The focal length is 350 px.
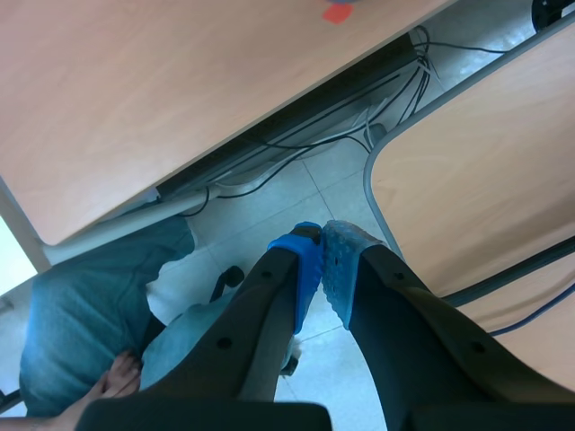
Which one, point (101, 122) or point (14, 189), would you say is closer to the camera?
point (101, 122)

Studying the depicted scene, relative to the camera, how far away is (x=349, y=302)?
4.41 inches

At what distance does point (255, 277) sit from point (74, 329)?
2.818ft

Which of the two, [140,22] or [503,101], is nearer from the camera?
[503,101]

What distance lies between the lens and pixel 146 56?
0.401m

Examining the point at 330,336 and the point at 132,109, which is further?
the point at 330,336

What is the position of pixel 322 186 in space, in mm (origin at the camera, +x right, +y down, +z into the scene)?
(104, -116, 1124)

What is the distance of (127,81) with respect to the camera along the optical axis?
1.355 feet

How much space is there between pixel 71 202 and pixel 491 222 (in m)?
0.513

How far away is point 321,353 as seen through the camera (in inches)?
50.64

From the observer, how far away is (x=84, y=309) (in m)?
0.792

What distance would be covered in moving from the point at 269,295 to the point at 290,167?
106.3cm

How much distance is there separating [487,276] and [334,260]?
1.028 ft

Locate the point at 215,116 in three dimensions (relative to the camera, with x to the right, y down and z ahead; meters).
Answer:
(-0.086, -0.122, 0.404)

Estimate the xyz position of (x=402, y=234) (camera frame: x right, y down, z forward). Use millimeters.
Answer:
(120, 13, 375)

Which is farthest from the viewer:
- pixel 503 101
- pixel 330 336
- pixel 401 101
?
pixel 330 336

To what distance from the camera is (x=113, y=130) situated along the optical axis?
433mm

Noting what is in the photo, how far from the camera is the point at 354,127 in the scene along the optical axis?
3.298 ft

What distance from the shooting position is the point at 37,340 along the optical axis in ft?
2.495

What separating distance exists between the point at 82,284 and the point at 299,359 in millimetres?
812

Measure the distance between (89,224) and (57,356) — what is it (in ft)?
1.526

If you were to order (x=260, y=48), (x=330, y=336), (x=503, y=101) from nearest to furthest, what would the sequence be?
(x=503, y=101), (x=260, y=48), (x=330, y=336)

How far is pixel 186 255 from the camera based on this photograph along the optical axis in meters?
1.210
